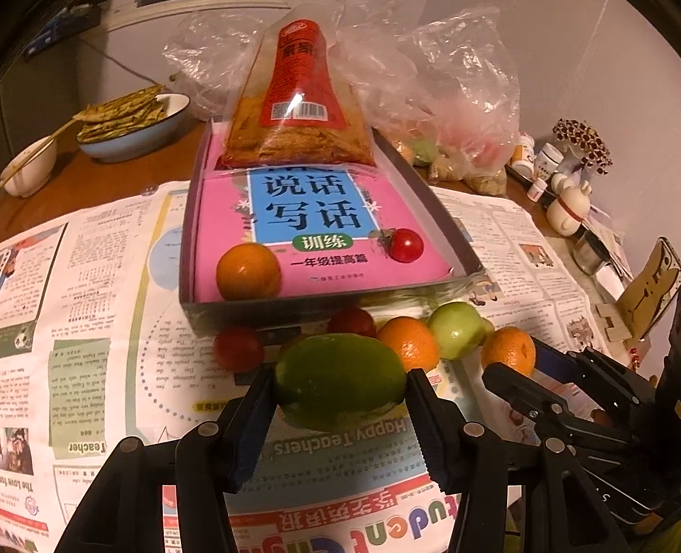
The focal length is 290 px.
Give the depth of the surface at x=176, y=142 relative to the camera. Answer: 12.8 in
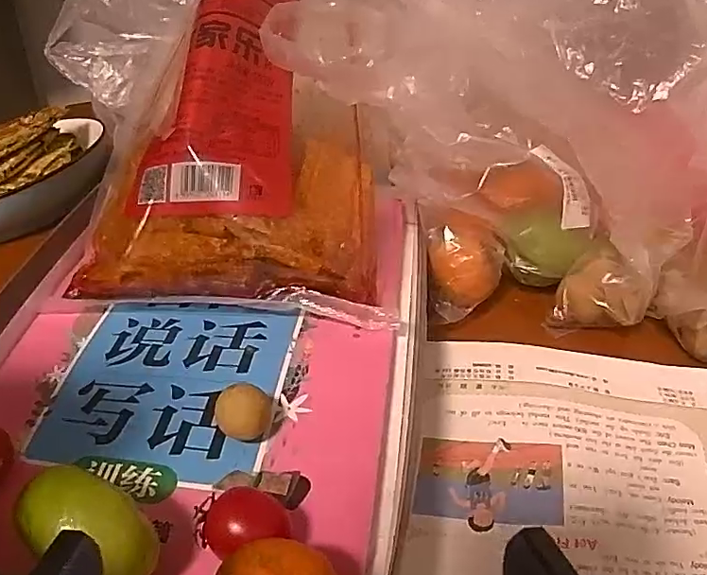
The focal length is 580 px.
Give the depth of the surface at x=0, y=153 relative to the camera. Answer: 15.9 in
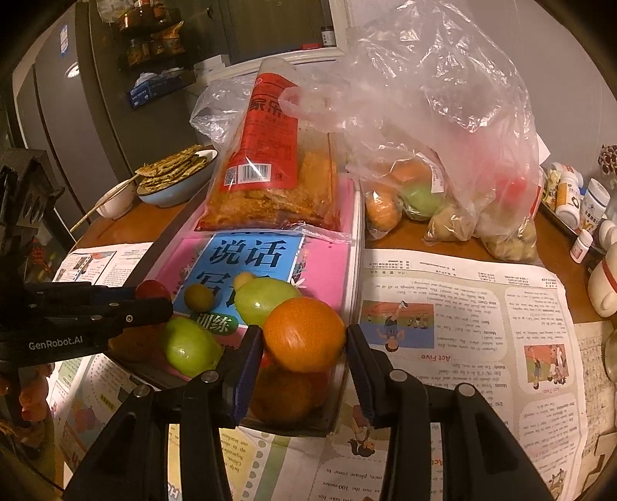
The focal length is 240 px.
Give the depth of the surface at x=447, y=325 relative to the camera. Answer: 6.4 in
